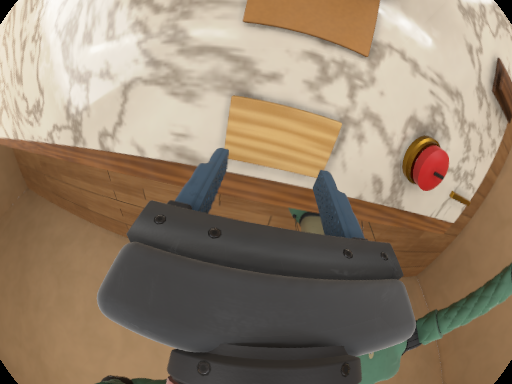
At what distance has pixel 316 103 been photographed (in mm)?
184

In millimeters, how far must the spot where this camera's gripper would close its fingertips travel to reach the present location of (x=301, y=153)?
81

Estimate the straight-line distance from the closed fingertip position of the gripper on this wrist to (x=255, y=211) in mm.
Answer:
1384

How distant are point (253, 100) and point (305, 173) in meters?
0.111

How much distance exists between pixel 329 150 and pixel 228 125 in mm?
124

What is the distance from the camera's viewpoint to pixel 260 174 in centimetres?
24.7

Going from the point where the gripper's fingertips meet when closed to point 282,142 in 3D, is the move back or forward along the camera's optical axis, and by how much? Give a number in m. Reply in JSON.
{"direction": "forward", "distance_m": 0.058}

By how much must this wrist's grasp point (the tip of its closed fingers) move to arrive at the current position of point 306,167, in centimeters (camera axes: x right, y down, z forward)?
(4.9, -1.2, 7.5)

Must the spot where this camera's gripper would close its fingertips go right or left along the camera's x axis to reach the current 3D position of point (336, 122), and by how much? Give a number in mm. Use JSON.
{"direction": "right", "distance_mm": 78}

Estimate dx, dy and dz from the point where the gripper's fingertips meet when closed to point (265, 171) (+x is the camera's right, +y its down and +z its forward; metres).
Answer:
(-0.002, -0.008, 0.093)

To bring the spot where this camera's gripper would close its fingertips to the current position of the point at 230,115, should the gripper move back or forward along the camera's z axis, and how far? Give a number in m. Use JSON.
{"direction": "forward", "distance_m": 0.043}

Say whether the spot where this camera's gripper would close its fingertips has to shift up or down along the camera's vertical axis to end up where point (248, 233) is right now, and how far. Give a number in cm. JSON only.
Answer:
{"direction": "down", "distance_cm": 3.3}

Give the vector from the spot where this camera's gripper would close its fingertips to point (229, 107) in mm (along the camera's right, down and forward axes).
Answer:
(-45, -79, 45)

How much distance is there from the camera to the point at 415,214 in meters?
0.278

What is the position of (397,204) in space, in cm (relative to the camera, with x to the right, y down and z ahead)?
(24.7, 2.2, 25.6)

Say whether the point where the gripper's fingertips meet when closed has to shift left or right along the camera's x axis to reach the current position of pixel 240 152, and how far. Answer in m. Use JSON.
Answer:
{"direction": "left", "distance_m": 0.033}

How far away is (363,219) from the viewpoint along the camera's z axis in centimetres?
29.5

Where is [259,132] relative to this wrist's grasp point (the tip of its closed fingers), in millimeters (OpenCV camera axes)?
(-10, -49, 53)

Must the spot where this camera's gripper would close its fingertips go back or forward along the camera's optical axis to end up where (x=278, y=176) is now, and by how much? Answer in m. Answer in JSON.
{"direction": "forward", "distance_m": 0.096}

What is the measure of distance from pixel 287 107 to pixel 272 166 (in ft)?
0.250
